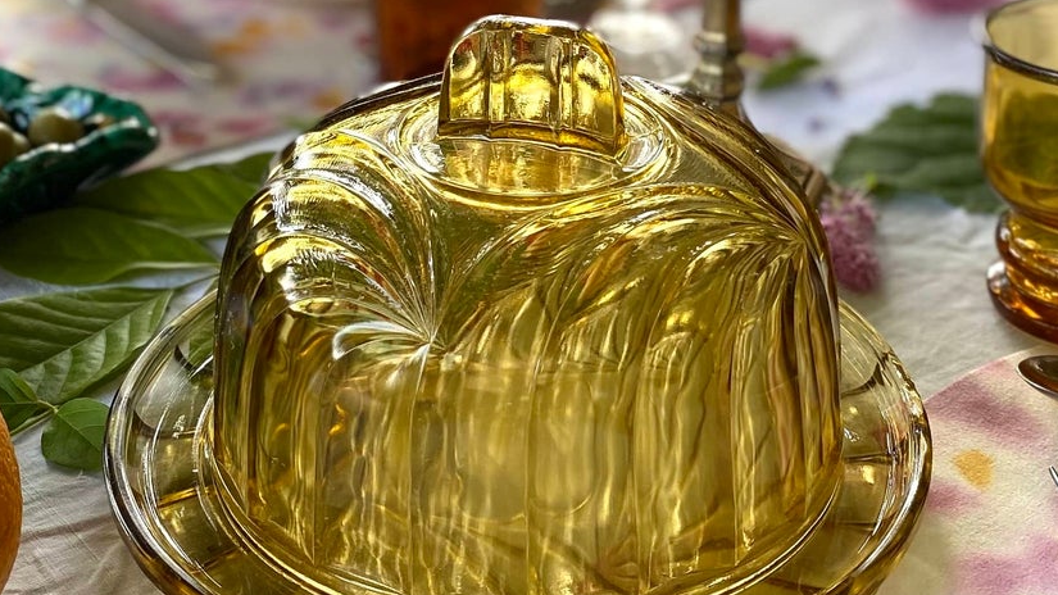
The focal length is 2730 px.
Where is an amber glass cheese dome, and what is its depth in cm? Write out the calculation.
Location: (523, 398)
Edge pixels: (116, 427), (900, 376)
Size in pixels = sqrt((900 - 116)**2 + (427 - 376)**2) = 786 px
Real size ~ 18.6 cm
Depth = focal length * real size / size in pixels = 2730 * 18.6 / 786 = 64.6 cm
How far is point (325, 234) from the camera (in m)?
0.650
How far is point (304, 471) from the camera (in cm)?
64.6
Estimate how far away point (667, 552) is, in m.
0.641
